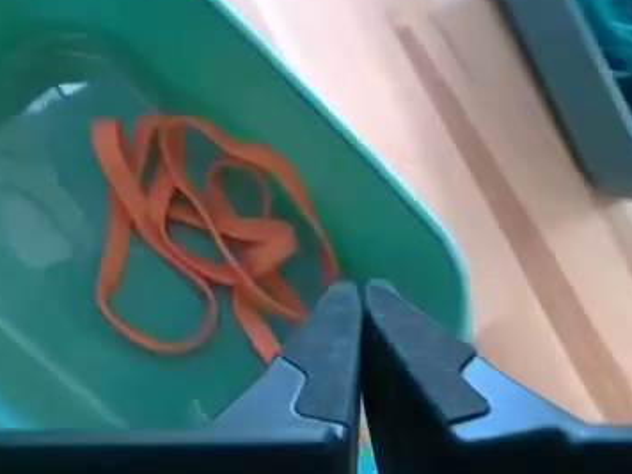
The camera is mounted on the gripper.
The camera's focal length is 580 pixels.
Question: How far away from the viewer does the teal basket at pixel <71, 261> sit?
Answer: 6.6 in

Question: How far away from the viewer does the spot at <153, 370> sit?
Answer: 6.8 in

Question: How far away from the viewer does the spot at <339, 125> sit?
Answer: 6.1 in

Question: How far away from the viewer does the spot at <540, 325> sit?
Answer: 8.6 in

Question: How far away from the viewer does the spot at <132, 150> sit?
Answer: 6.9 in

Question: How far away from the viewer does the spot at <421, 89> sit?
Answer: 8.3 in

